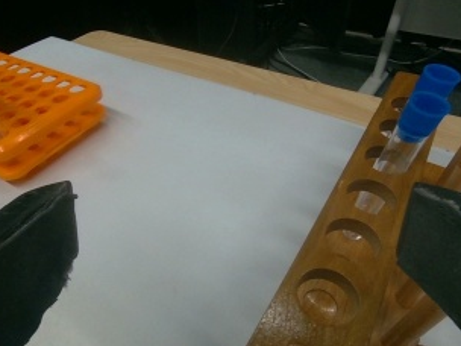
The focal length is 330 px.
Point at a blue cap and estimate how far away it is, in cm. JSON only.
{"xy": [426, 108], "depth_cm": 14.5}
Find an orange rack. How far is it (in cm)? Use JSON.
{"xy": [50, 110], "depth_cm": 30.5}
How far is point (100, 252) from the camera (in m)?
0.25
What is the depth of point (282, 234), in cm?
24.6
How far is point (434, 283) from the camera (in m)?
0.07
